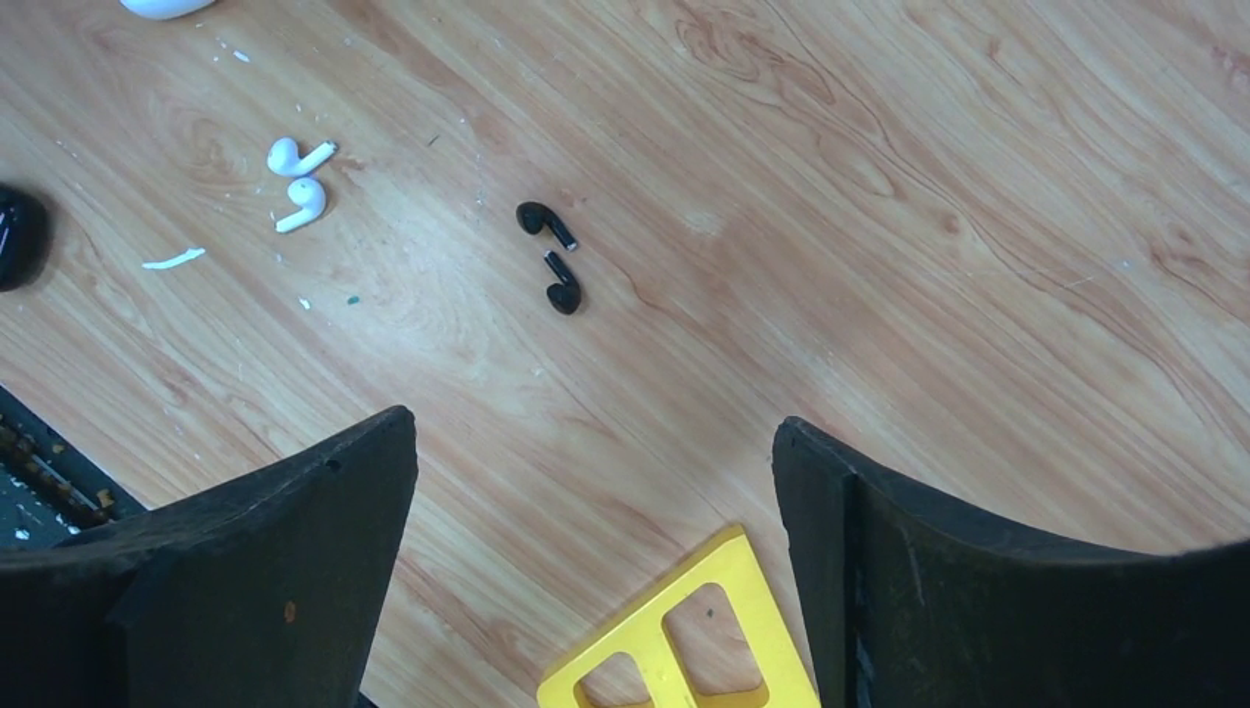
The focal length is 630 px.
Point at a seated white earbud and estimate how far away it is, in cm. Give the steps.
Pixel: (305, 191)
Opposite edges: (296, 227), (313, 178)
Size in pixels = √((313 − 296)² + (227 − 178)²) = 52 px
Real size ≈ 2.6 cm
Distance = focal length × real size / size in pixels = 630 × 2.6 / 52 = 31.5 cm
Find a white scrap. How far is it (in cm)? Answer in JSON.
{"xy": [193, 254], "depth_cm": 31.7}
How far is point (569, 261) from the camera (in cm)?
30.8
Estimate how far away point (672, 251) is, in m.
0.305
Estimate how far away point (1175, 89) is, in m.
0.290
